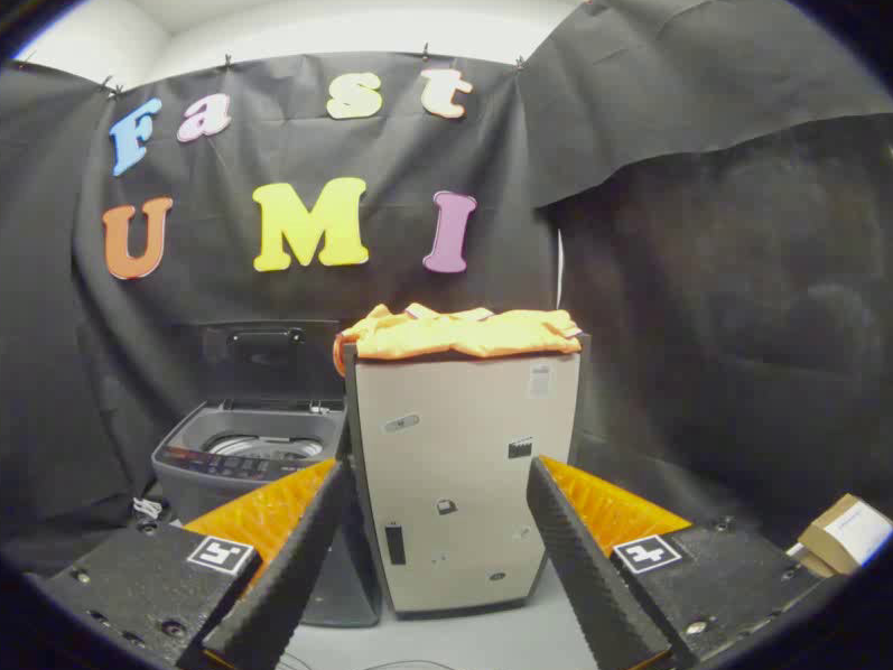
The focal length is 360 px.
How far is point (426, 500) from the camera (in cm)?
54.1
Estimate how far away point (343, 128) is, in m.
0.99
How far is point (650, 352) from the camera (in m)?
0.77
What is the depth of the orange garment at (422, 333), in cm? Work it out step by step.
True span: about 36.3 cm
Edge pixels: (334, 342), (570, 318)
Span in pixels = sqrt((570 - 334)^2 + (342 - 318)^2) = 237 px
Depth = focal length * true span / span in pixels = 360 * 36.3 / 237 = 55.1 cm
